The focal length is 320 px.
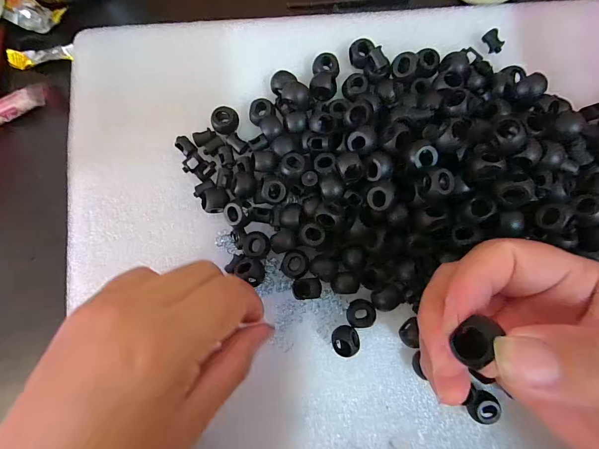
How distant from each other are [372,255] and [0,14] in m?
0.311

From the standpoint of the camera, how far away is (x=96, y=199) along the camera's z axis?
0.218 m

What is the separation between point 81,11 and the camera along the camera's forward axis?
9.91 inches

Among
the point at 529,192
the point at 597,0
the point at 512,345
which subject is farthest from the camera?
the point at 597,0

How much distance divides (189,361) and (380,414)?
136 millimetres

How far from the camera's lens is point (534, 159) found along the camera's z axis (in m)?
0.172

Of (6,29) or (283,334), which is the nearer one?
(283,334)

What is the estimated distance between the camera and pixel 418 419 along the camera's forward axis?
201mm

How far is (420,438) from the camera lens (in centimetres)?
19.9

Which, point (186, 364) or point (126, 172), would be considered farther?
point (126, 172)

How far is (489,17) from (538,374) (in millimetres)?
231

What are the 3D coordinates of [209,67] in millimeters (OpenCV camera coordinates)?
(-63, -111, 227)

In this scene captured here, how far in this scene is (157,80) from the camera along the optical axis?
0.738 feet

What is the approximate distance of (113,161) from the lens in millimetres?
221

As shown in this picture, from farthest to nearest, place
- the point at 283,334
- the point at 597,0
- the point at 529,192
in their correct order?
the point at 597,0
the point at 283,334
the point at 529,192

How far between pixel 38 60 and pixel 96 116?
0.068 m

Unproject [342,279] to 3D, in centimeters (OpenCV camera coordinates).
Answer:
(2.7, 3.4, 19.8)

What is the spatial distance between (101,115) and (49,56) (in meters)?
0.069

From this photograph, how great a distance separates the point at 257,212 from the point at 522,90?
0.174 meters

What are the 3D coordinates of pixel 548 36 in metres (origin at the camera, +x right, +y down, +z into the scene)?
(0.174, -0.131, 0.225)

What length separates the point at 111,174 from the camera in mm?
220

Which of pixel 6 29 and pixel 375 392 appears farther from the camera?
pixel 6 29

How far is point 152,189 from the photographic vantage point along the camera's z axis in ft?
0.718
